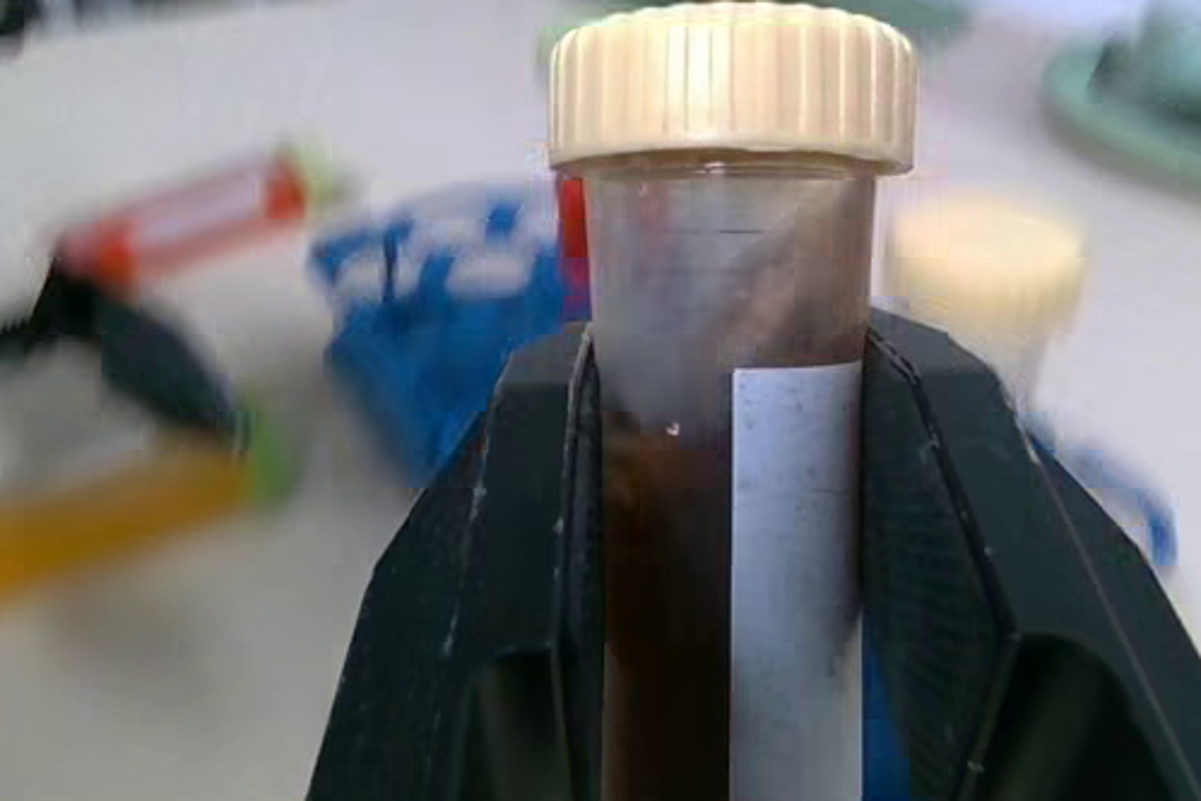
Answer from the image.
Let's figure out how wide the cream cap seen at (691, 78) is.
about 12 millimetres
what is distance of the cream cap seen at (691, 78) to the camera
about 75 millimetres
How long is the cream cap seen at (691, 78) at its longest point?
about 32 millimetres
